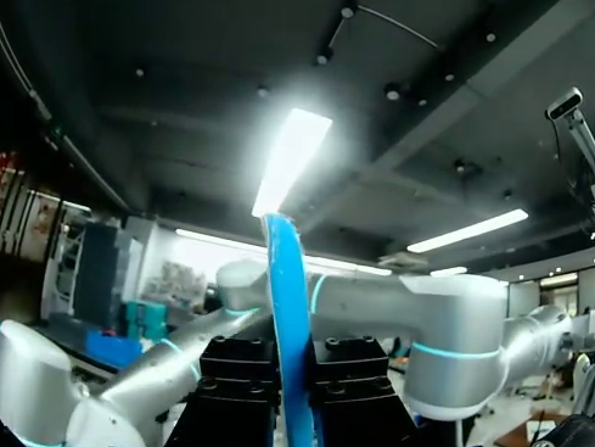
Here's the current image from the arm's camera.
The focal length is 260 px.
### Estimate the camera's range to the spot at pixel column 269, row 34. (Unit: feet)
4.7 feet

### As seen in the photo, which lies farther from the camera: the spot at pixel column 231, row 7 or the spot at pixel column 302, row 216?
the spot at pixel column 302, row 216

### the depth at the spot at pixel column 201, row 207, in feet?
14.1 feet

